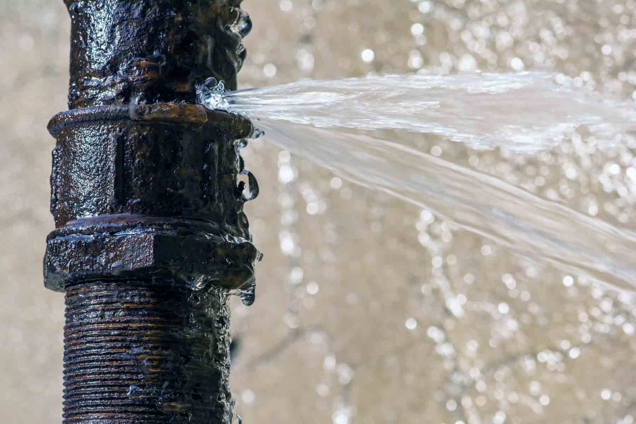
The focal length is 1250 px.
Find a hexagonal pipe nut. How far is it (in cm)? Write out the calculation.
Pixel: (149, 252)
Opposite edges: (47, 248), (261, 255)
Size in the image = √((261 - 47)² + (255 - 248)²) = 214 px
Real size ≈ 6.3 cm
Depth = focal length × real size / size in the image = 1250 × 6.3 / 214 = 36.8 cm
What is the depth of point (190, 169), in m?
0.375
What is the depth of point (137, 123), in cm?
37.2
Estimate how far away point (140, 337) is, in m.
0.368
